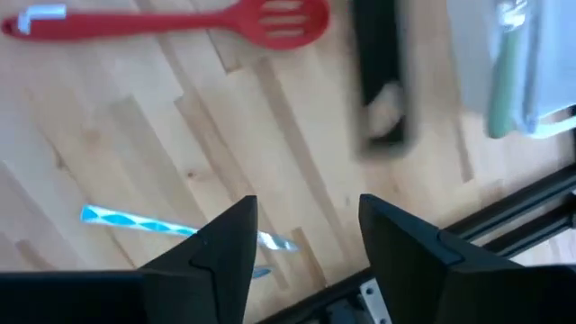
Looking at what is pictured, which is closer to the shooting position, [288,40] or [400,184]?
[288,40]

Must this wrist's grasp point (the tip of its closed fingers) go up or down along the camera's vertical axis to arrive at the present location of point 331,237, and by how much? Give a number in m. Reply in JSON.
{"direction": "down", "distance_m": 0.073}

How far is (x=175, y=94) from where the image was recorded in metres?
0.277

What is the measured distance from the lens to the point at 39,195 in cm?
27.9

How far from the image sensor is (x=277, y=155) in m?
0.309

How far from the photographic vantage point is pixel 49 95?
0.259 m

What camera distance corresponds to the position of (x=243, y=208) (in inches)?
3.64

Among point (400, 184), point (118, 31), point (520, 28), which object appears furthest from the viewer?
point (400, 184)

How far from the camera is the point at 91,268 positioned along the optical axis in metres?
0.307

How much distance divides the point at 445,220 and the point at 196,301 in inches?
15.26

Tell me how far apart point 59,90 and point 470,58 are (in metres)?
0.390

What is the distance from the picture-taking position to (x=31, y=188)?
0.276 m

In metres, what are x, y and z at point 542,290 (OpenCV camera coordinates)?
(0.036, 0.019, 0.041)

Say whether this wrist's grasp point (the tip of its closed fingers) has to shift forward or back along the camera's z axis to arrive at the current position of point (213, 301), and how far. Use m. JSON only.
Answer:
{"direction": "back", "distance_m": 0.051}

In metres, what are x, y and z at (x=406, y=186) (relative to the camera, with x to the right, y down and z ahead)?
(0.141, 0.032, 0.345)

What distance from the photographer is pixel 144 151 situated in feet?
0.936

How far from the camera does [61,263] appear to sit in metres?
0.300

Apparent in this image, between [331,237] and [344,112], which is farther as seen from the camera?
[331,237]

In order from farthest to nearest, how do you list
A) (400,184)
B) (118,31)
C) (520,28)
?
(400,184), (520,28), (118,31)

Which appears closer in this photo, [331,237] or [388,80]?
[388,80]

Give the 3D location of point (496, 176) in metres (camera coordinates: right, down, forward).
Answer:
(0.262, 0.022, 0.363)

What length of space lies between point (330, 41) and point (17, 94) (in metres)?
0.288

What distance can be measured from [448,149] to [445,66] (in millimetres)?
95

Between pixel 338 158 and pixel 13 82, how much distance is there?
309 mm

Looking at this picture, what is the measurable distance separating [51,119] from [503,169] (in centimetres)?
49.7

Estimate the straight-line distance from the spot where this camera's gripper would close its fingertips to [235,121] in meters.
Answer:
0.202

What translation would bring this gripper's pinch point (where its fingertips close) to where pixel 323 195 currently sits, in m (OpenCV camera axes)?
(0.031, 0.022, 0.221)
